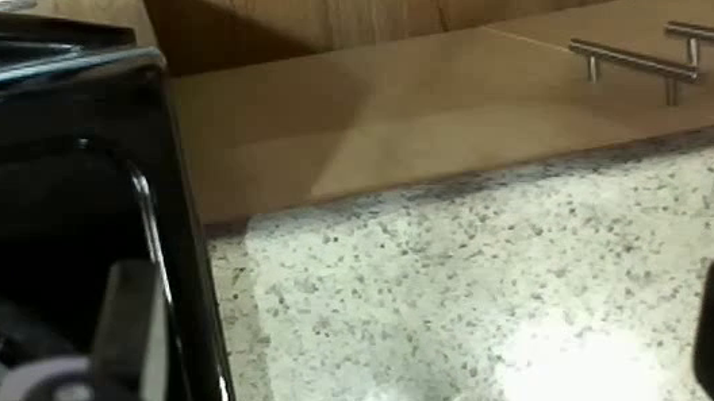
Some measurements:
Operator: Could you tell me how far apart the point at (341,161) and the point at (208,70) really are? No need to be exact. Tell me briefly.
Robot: It comes to 66 centimetres.
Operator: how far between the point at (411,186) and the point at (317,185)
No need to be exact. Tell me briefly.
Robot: My estimate is 12 centimetres.
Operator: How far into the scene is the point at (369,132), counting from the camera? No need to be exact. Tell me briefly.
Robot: Looks like 78 centimetres.
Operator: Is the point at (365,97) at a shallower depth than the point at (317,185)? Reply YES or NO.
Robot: NO
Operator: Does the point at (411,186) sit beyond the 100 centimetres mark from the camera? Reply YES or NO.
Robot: NO
